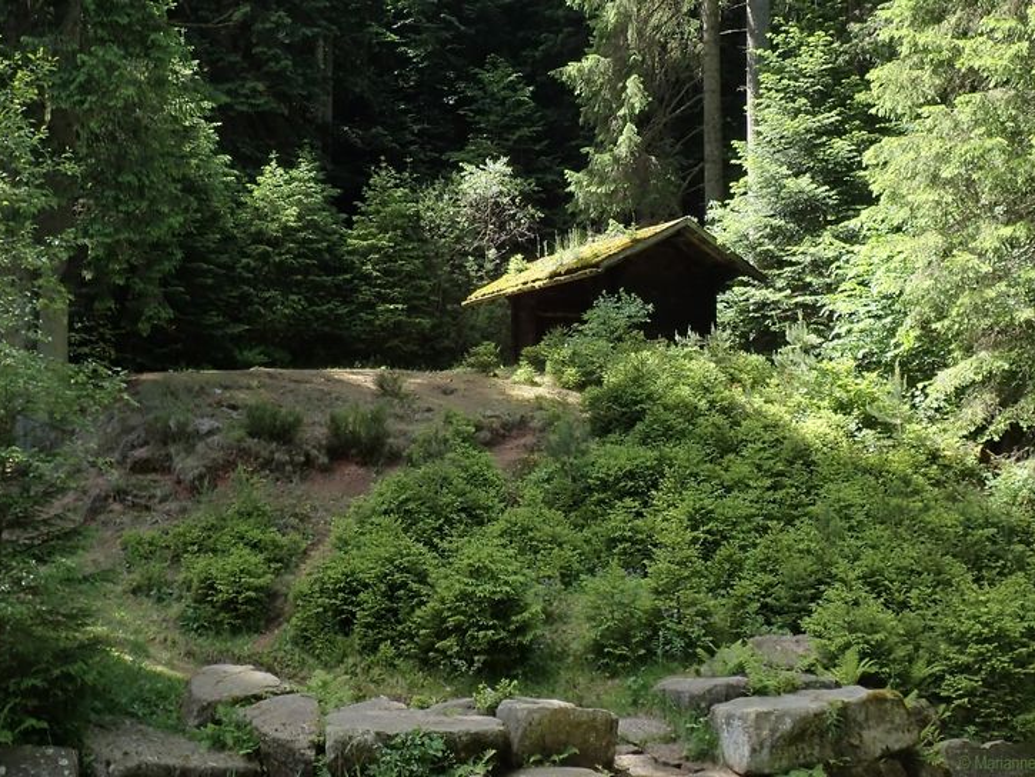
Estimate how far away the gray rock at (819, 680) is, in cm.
776.2
